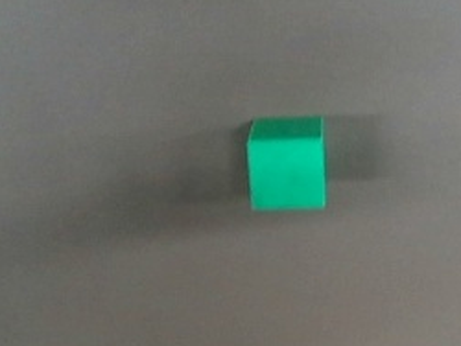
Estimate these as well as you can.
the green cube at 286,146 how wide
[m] My estimate is 0.04 metres.
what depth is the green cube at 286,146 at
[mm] I'd estimate 341 millimetres.
